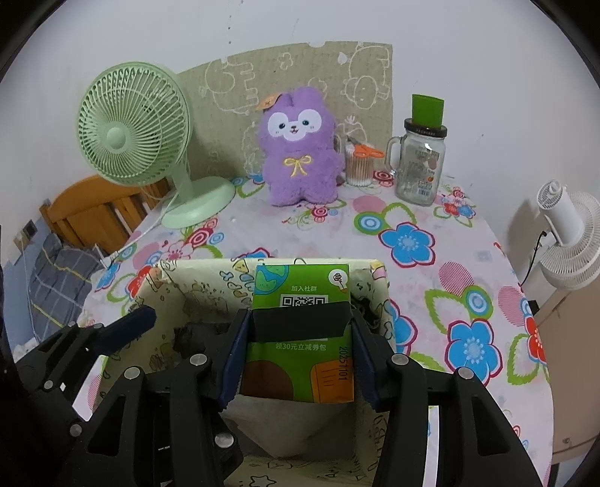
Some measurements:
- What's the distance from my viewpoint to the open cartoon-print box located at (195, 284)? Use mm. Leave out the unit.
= 190
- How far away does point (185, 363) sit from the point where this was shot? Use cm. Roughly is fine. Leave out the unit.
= 7
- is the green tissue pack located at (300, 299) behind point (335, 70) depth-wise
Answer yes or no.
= no
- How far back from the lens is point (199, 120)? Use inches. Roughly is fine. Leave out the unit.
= 16
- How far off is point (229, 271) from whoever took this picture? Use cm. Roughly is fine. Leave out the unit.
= 17
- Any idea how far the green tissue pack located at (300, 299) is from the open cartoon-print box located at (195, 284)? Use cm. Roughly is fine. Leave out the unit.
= 12
